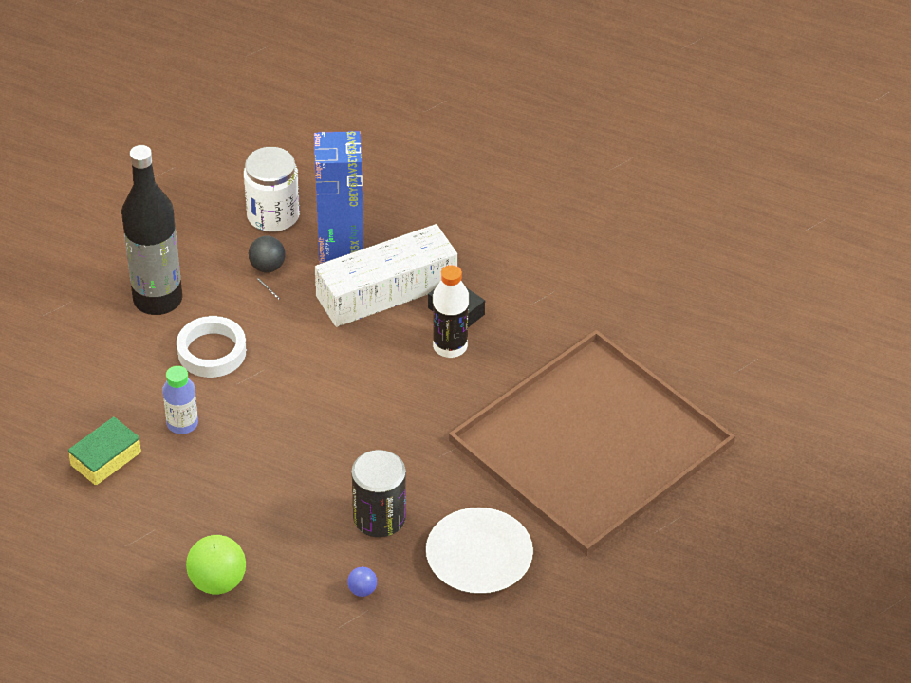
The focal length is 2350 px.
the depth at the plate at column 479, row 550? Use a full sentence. The picture puts the plate at column 479, row 550 at a depth of 10.7 ft.
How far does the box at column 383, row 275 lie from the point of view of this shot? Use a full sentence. The range from the camera to the box at column 383, row 275 is 11.6 ft.
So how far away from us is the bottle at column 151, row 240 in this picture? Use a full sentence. The bottle at column 151, row 240 sits 11.3 ft from the camera.
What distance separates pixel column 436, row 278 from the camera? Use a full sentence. From the look of it, pixel column 436, row 278 is 11.8 ft from the camera.
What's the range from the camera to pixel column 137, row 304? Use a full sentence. Measured from the camera, pixel column 137, row 304 is 11.7 ft away.
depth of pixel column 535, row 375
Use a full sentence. Seen from the camera, pixel column 535, row 375 lies at a depth of 11.4 ft.
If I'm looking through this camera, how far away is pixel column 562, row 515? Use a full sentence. Pixel column 562, row 515 has a depth from the camera of 10.9 ft.
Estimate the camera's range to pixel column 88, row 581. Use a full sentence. Seen from the camera, pixel column 88, row 581 lies at a depth of 10.6 ft.
